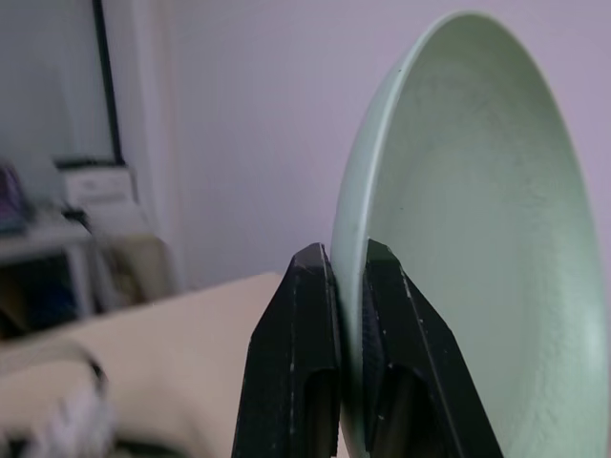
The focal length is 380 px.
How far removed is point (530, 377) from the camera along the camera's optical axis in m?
0.172

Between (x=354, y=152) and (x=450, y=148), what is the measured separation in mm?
73

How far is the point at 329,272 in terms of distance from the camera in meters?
0.073

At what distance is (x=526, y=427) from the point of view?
6.20 inches

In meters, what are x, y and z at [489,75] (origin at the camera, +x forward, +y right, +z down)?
(0.142, 0.071, -0.058)

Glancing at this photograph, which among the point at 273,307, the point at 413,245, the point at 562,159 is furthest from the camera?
the point at 562,159

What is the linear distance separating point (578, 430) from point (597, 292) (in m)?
0.065

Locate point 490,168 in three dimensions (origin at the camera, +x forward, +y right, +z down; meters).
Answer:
(0.161, 0.081, -0.026)

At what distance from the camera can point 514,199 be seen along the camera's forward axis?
174 millimetres

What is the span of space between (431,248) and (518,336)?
0.276ft

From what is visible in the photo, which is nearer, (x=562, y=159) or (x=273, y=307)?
(x=273, y=307)

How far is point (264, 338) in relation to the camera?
6.3 centimetres

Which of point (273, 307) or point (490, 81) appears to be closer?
point (273, 307)

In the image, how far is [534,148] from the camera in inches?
6.73

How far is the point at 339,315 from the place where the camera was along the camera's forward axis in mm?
72

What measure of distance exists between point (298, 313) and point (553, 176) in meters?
0.170

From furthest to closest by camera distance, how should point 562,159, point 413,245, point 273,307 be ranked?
point 562,159 > point 413,245 > point 273,307

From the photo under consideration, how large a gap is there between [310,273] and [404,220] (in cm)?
5.9

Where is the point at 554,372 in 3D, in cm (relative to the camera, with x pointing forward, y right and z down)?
(17.5, 11.8, 6.7)

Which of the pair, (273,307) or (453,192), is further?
(453,192)

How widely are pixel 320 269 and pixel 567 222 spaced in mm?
168

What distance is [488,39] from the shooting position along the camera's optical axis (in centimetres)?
12.8

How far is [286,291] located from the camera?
70 mm
